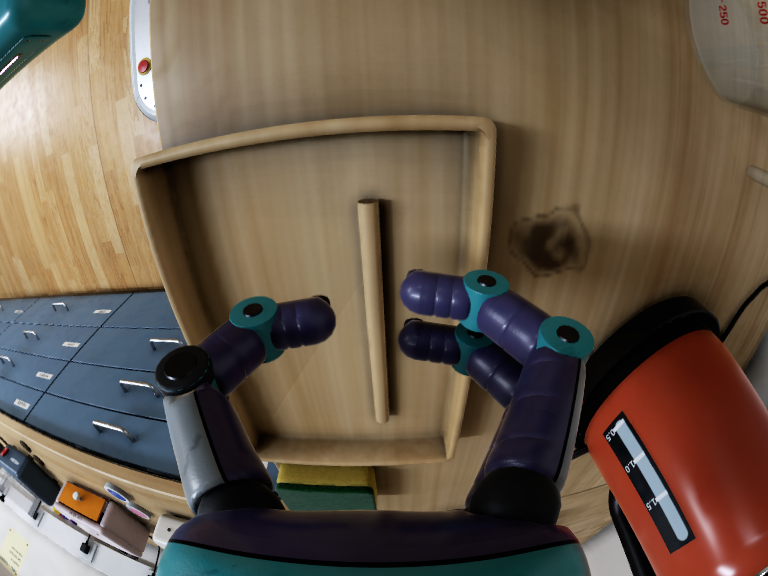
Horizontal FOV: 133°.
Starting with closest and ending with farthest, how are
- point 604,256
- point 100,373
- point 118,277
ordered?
point 604,256 → point 100,373 → point 118,277

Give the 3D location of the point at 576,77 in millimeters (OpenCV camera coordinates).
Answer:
(99, -109, 127)

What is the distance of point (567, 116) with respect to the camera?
5.44 inches

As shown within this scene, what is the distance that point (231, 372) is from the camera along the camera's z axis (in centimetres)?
8.1

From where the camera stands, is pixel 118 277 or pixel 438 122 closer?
pixel 438 122

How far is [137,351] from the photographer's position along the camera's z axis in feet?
2.369

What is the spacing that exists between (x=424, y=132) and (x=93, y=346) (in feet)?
3.651

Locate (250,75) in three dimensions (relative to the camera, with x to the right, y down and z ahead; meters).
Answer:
(-0.065, -0.103, 0.129)

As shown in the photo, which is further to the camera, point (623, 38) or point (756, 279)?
point (756, 279)

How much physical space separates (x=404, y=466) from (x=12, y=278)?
94.93 inches

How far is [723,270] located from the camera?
0.183 meters

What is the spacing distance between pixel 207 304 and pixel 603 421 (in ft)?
0.955

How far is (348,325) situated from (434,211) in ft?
0.275

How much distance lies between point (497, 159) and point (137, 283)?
4.768ft

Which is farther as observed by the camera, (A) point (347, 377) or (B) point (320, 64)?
(A) point (347, 377)

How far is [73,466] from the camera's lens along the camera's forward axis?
1.314 feet

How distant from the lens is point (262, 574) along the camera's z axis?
27mm

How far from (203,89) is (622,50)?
0.225 meters

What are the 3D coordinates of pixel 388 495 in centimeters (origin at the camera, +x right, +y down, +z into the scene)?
(0.5, 23.5, 32.6)

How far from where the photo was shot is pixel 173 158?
121 millimetres

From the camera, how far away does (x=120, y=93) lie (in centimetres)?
74.2

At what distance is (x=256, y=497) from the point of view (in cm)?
4.9

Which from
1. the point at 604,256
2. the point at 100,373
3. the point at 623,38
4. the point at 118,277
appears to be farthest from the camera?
the point at 118,277
